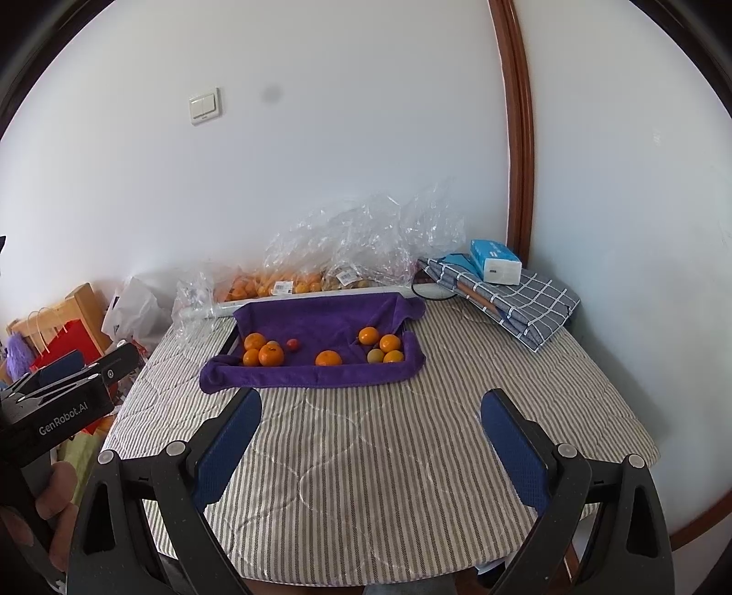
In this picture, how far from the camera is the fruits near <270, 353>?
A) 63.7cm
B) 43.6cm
B) 43.6cm

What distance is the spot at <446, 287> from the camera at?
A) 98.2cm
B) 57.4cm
B) 57.4cm

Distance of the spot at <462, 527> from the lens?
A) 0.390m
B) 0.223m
B) 0.223m

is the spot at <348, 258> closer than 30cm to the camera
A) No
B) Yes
A) No

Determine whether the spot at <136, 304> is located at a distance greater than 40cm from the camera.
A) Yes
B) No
A) Yes

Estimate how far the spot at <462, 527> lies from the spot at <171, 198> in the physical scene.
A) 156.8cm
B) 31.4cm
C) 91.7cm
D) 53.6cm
C) 91.7cm

